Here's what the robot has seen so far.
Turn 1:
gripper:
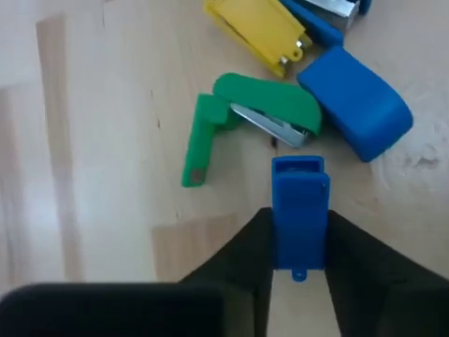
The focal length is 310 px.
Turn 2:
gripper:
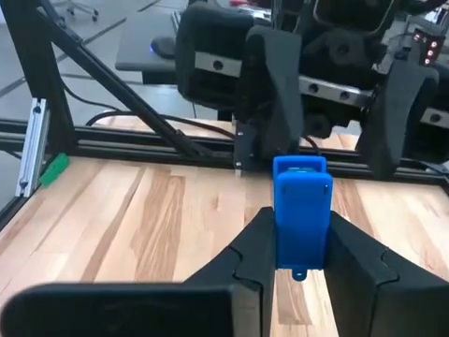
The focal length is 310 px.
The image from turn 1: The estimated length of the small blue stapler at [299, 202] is 0.040 meters.
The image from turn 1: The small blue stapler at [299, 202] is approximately 0.015 meters in width.
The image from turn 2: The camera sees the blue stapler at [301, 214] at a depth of 0.092 meters.
